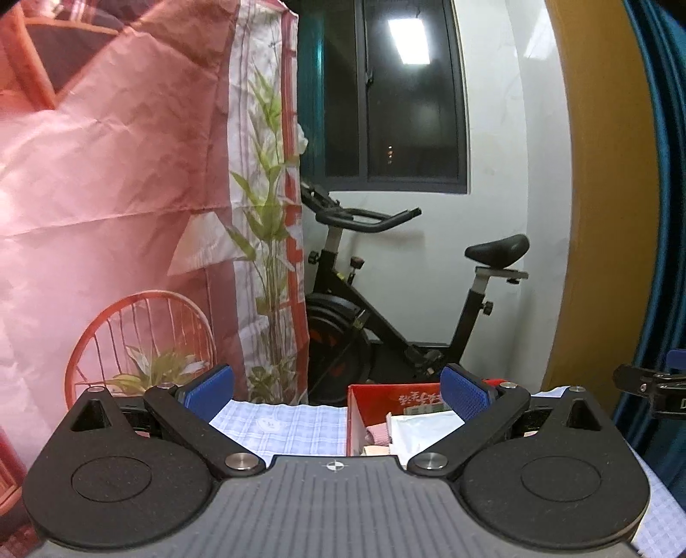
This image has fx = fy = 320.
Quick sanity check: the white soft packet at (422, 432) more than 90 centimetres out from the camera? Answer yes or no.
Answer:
No
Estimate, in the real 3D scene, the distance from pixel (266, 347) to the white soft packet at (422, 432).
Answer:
About 62.3 centimetres
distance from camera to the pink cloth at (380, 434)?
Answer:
About 46.2 centimetres
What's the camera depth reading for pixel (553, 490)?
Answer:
About 4.2 centimetres
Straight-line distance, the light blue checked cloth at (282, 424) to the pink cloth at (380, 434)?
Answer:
About 25.5 centimetres
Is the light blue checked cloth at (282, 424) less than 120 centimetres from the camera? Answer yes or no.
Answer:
Yes
